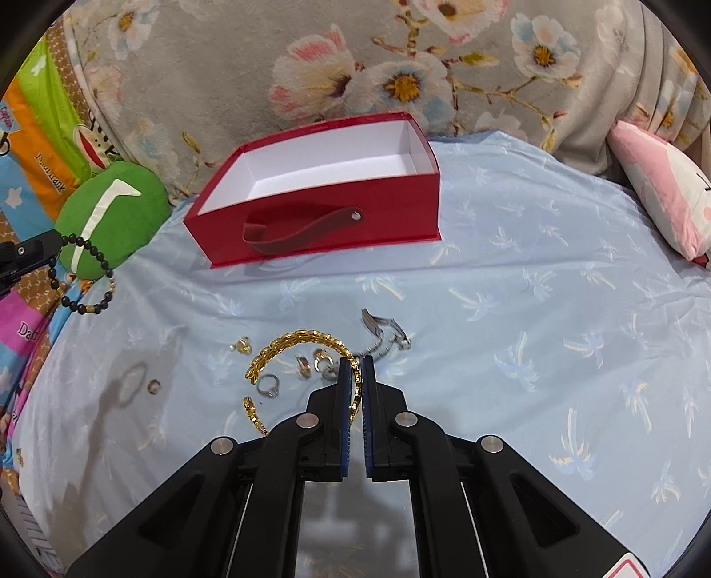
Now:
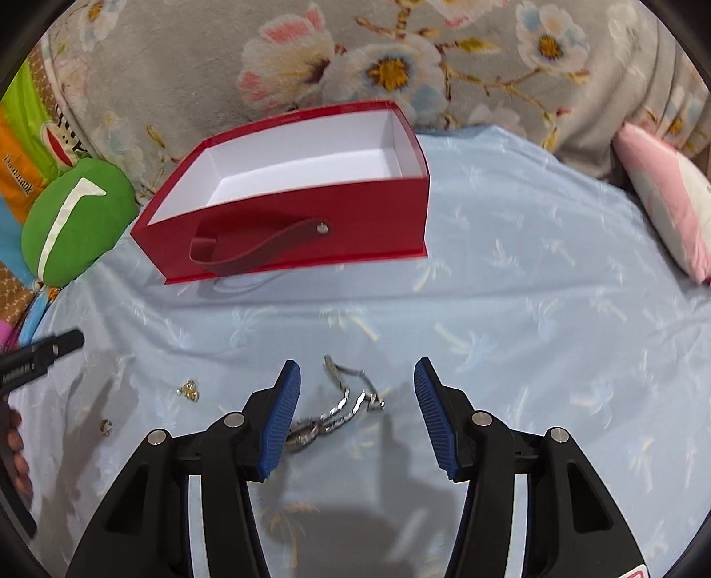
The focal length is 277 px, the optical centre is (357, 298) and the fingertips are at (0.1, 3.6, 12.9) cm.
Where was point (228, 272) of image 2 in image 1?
[276, 252]
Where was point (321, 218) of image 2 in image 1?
[355, 207]
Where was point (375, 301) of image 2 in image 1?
[400, 272]
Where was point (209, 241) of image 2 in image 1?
[259, 226]
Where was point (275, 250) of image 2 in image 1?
[317, 234]
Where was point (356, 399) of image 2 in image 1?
[389, 340]
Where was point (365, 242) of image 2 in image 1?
[390, 228]
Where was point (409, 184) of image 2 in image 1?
[423, 179]
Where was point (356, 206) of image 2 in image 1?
[383, 198]
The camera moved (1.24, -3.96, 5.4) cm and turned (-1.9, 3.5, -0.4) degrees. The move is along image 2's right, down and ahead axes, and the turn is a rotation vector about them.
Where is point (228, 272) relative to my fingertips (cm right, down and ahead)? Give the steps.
In image 1: (276, 252)
Lens distortion: small
Corrected for the turn = (276, 252) rotated by (1.9, -3.5, 0.4) degrees = (257, 241)
Disparity in y = 241 - 272 = -31 px
Pixels from centre = 241 - 298 = -57 px
Depth = (focal length * move down - pixels from centre * move ahead) / disparity = (277 * (-3.96) - (-57) * 5.4) / (-31) = (-1096.92 - (-307.8)) / (-31) = -789.12 / (-31) = 25.5 cm
Right of the camera: about -12.9 cm
Down from the camera: about -2.6 cm
From the fingertips = (right, down, depth) - fingertips = (-12.9, -2.6, 25.5) - (0.1, 3.6, 12.9) = (-13.0, -6.2, 12.6) cm
Between the fingers? no
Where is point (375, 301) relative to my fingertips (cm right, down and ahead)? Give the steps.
In image 1: (400, 272)
Lens distortion: small
Corrected for the turn = (400, 272) rotated by (1.9, -3.5, 0.4) degrees = (383, 263)
Disparity in y = 263 - 301 = -38 px
Pixels from centre = 263 - 298 = -35 px
Depth = (focal length * move down - pixels from centre * move ahead) / disparity = (277 * (-3.96) - (-35) * 5.4) / (-38) = (-1096.92 - (-189)) / (-38) = -907.92 / (-38) = 23.9 cm
Right of the camera = (x - centre x) * depth / focal length = (375 - 357) * 23.9 / 277 = 1.6 cm
Down from the camera = (y - centre y) * depth / focal length = (301 - 298) * 23.9 / 277 = 0.3 cm
From the fingertips = (right, down, depth) - fingertips = (1.6, 0.3, 23.9) - (0.1, 3.6, 12.9) = (1.5, -3.3, 11.0) cm
Between the fingers? no
